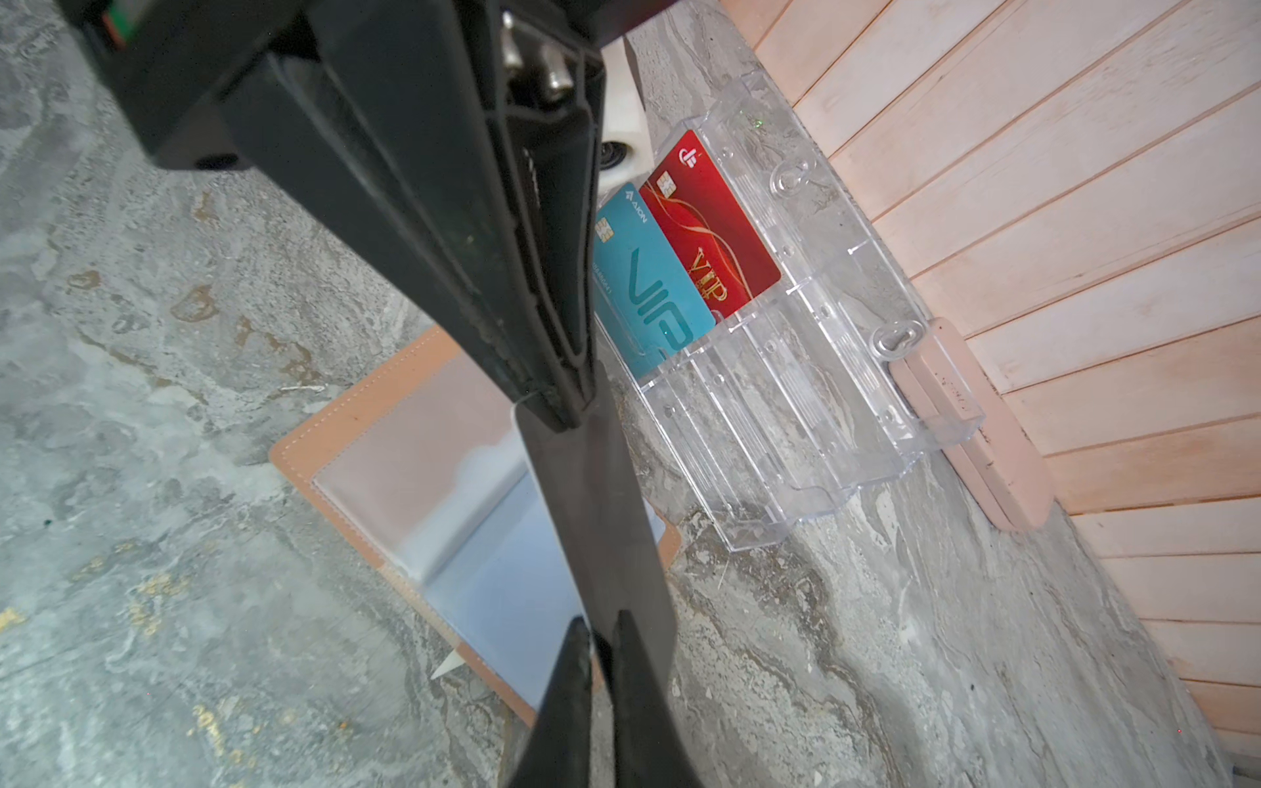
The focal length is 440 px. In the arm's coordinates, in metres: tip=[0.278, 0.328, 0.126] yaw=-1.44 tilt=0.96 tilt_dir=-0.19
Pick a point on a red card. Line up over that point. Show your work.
Red card: pixel (689, 198)
Spot straight below the gripper: (608, 640)
Error right in the picture: about 0.068 m
Error up in the picture: about 0.194 m
Picture right, in the arm's axes = (cos(yaw), sin(yaw)) = (cos(-1.44), sin(-1.44)) = (0.130, -0.991)
Picture up, in the arm's axes = (-sin(yaw), cos(yaw)) = (0.991, 0.130)
Move = error right * picture right + error up * picture up = 0.068 * (0.130, -0.991) + 0.194 * (0.991, 0.130) = (0.201, -0.042) m
Goal = tip + move = (0.278, 0.328) + (0.201, -0.042) = (0.479, 0.286) m
Length of the move = sqrt(0.201^2 + (-0.042)^2) = 0.205 m
Lined up already (within 0.02 m)? 0.205 >= 0.02, so no
